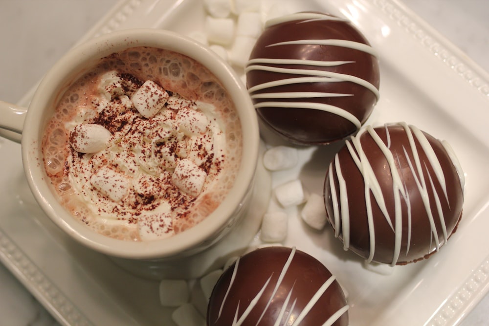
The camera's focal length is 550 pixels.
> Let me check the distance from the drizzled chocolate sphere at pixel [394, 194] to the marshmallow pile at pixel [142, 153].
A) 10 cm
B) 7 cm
A
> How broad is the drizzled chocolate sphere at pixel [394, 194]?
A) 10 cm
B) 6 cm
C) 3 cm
B
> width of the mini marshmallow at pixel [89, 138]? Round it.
1 cm
